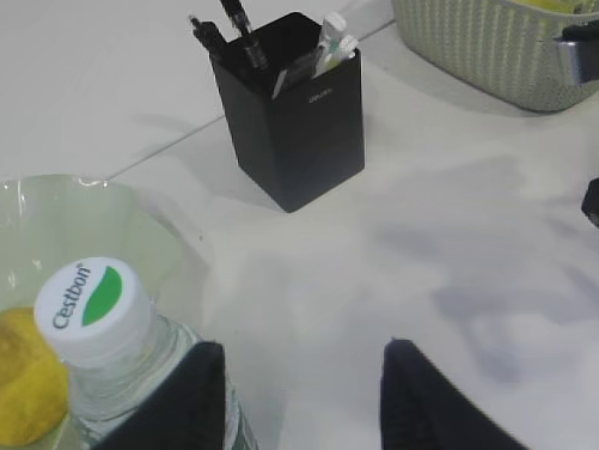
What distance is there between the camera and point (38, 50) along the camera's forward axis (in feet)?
2.085

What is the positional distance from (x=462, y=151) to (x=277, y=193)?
148 millimetres

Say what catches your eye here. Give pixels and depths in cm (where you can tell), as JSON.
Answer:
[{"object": "upright water bottle", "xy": [97, 321]}, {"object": "basket", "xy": [482, 38], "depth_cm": 45.4}, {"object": "pen holder", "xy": [297, 122], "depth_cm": 38.2}]

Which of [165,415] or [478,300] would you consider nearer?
[165,415]

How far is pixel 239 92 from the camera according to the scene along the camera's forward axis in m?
0.383

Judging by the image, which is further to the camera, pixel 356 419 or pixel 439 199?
pixel 439 199

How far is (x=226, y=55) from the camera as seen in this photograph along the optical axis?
0.395 meters

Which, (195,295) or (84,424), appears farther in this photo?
(195,295)

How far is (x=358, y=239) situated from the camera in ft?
1.351

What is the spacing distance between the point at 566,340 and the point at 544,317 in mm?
18

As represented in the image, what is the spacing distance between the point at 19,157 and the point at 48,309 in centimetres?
39.1

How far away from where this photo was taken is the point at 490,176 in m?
0.437

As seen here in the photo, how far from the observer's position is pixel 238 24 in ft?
1.297

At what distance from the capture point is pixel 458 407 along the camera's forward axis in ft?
0.297

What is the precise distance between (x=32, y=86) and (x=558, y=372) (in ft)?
1.749

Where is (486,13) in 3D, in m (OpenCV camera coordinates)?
(0.136, -0.154, 0.435)

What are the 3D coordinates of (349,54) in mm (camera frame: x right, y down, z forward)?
(32, -109, 379)

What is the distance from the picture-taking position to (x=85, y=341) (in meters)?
0.172
